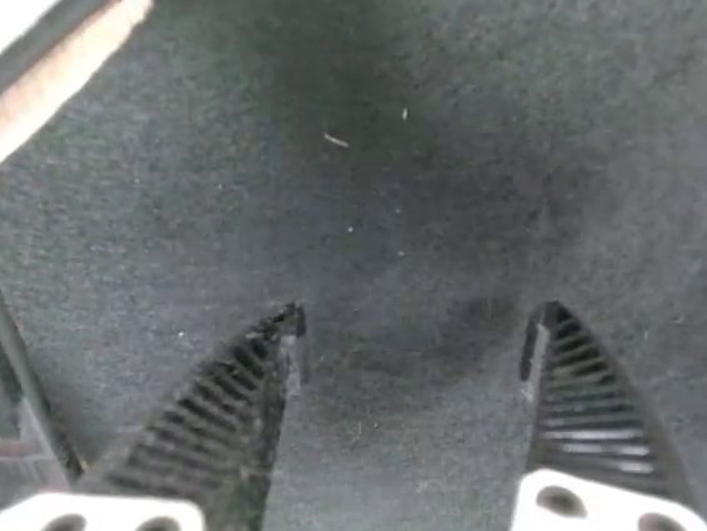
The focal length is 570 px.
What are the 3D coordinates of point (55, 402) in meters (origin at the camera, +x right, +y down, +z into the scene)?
(-0.077, 0.036, 0.150)

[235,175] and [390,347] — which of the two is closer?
[235,175]

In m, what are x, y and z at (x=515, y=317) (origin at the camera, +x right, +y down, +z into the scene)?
(0.038, 0.012, 0.134)

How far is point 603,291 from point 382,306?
5.0 centimetres

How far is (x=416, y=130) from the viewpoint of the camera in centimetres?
11.0

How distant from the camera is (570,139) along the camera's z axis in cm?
11.1

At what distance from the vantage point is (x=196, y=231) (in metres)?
0.123

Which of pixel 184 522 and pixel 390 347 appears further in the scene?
pixel 390 347

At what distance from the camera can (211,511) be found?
8.1 centimetres

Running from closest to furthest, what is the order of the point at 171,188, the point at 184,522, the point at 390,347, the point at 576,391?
the point at 184,522 < the point at 576,391 < the point at 171,188 < the point at 390,347

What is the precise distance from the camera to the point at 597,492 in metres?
0.077

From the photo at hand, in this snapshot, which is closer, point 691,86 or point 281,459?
point 691,86

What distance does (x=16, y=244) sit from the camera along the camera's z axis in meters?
0.125

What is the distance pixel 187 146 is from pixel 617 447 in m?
0.092

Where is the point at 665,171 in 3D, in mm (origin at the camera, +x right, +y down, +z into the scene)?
(63, -19, 114)

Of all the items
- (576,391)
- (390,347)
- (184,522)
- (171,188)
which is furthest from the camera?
(390,347)

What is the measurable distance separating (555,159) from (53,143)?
0.100 metres

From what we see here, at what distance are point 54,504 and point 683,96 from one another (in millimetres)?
124

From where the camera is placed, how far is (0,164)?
0.115m

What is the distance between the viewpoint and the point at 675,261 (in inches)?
4.92

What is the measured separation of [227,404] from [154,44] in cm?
6.6

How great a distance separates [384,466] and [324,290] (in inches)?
2.42

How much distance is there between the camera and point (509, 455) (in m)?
0.159
